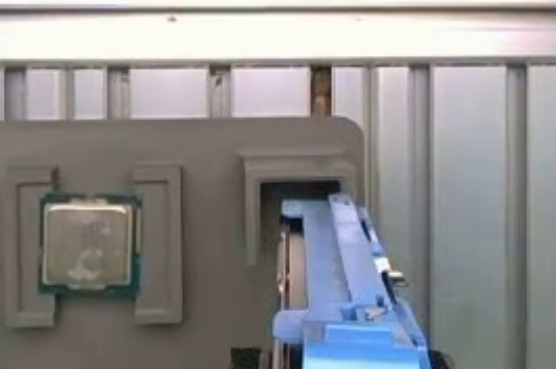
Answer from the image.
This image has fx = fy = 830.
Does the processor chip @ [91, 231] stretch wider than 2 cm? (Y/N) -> Y
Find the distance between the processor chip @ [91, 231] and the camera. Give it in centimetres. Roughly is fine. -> 30 cm
